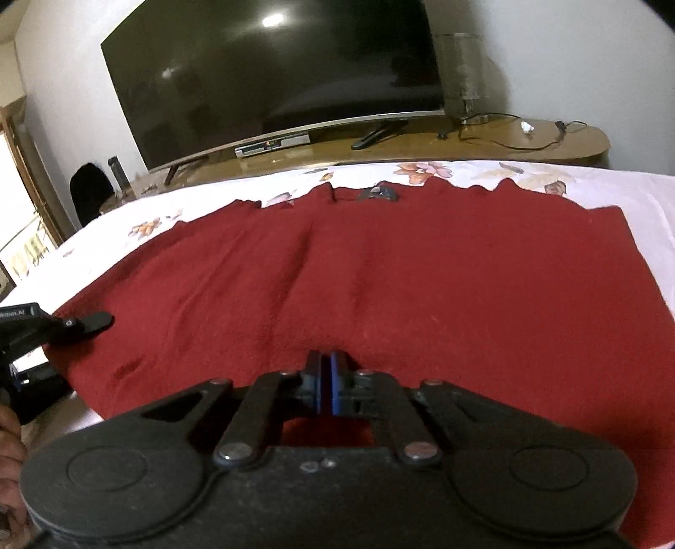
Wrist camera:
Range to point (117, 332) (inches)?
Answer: 6.9 inches
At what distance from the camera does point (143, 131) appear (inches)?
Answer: 38.7 inches
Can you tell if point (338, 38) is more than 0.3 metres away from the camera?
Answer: yes
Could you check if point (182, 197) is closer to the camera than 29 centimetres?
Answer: no
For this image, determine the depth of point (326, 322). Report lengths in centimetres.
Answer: 14.9 centimetres
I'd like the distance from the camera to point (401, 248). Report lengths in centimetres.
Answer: 17.8 centimetres
